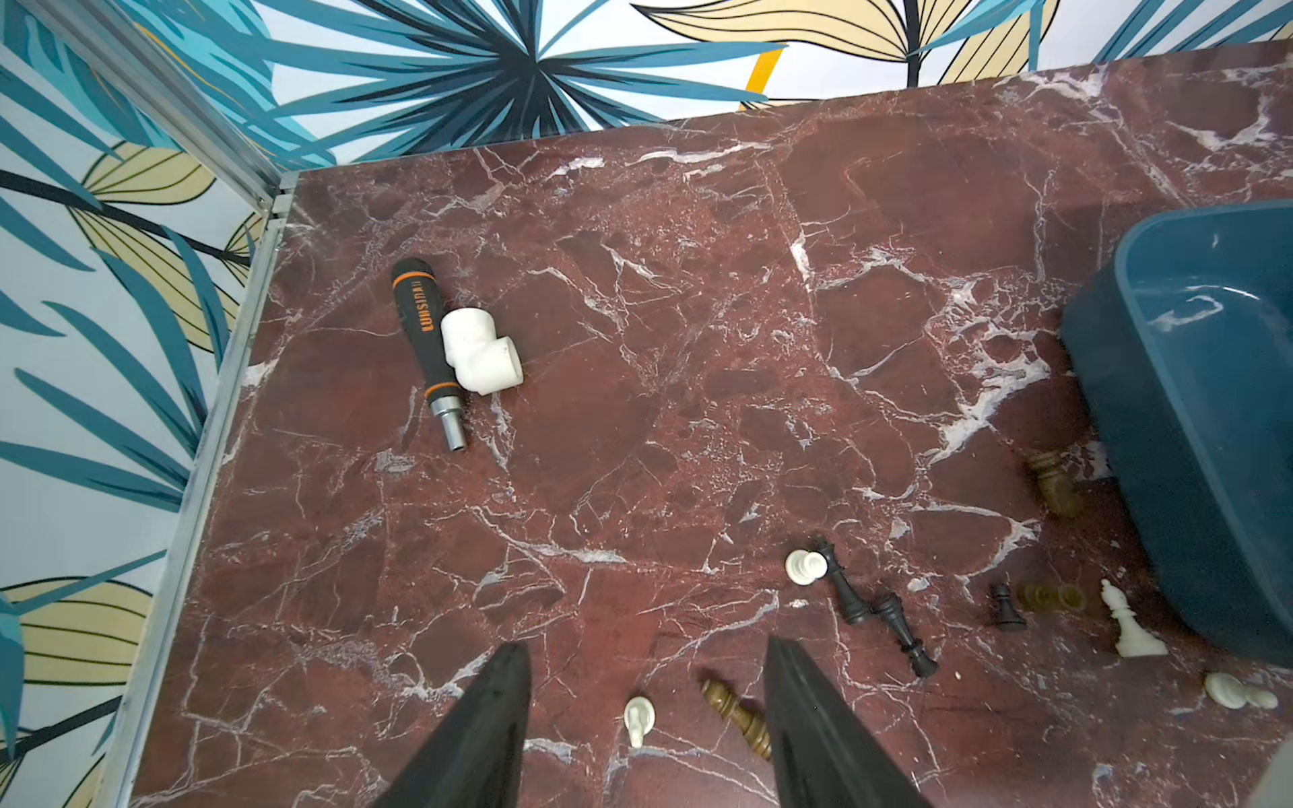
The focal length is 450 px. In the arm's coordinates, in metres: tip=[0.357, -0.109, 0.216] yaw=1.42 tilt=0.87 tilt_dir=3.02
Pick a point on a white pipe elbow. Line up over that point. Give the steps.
White pipe elbow: pixel (479, 349)
Where the gripper would land: (661, 623)
Error right in the image ≈ -0.126 m
Error up in the image ≈ 0.168 m
Image right, in the arm's axes = (cos(yaw), sin(yaw)) = (cos(1.42), sin(1.42)) = (0.150, 0.989)
Image up, in the arm's axes = (-sin(yaw), cos(yaw)) = (-0.989, 0.150)
Move = error right * image right + error up * image up = -0.126 * (0.150, 0.989) + 0.168 * (-0.989, 0.150) = (-0.185, -0.099) m
Target = tip + move = (0.357, -0.109) + (-0.185, -0.099) = (0.172, -0.208) m
Length of the move = sqrt((-0.185)^2 + (-0.099)^2) = 0.210 m
Already lined up (within 0.02 m)? 0.210 >= 0.02, so no
